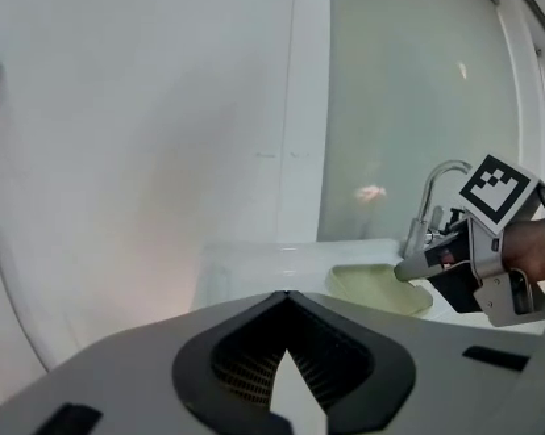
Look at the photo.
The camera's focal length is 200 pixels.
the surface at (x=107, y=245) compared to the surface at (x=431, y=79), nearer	the surface at (x=107, y=245)
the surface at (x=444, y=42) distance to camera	0.507 meters
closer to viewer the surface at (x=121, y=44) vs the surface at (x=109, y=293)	the surface at (x=121, y=44)
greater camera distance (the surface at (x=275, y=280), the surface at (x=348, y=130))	the surface at (x=348, y=130)
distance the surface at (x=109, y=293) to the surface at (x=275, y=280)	0.433 meters
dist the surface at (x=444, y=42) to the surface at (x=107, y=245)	1.462 meters
